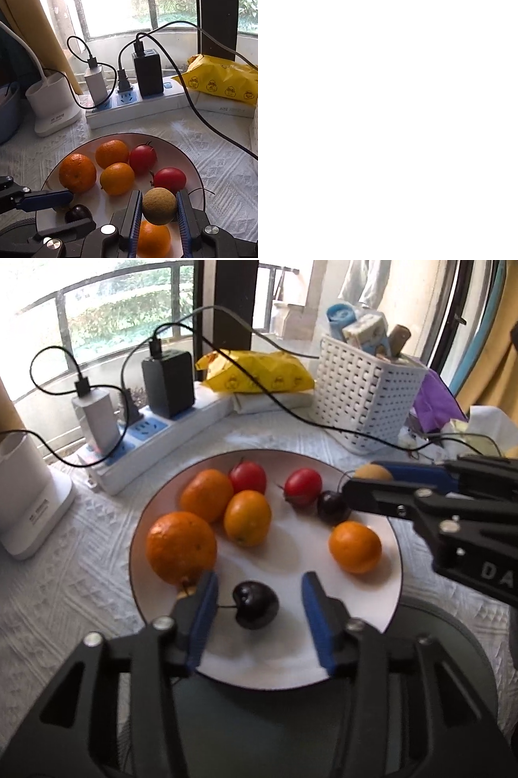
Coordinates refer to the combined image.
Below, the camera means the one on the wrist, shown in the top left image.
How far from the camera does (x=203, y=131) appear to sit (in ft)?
0.78

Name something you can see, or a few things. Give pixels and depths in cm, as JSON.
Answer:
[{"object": "yellow curtain", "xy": [33, 28], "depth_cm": 26.8}, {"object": "white textured tablecloth", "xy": [235, 191], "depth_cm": 16.3}]

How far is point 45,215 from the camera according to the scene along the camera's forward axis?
16.9 centimetres

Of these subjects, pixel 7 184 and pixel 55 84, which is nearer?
pixel 7 184

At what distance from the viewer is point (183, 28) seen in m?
1.44

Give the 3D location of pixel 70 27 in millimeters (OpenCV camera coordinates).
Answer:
(-633, -1055, 1617)

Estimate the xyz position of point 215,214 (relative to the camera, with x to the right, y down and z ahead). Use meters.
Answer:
(0.084, 0.085, 0.152)

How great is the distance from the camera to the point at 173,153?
0.633ft

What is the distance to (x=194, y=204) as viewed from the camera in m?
0.14

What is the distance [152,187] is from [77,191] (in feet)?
0.27

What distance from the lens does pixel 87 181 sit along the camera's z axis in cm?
18.8

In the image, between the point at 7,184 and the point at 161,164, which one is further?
the point at 161,164

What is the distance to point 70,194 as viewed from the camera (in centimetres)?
17.0

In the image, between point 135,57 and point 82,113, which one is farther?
point 82,113

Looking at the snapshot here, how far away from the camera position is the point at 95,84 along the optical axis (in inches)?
10.85

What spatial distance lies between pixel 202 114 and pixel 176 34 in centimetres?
149.1

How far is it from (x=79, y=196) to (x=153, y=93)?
184 mm

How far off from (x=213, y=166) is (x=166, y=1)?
172.1cm
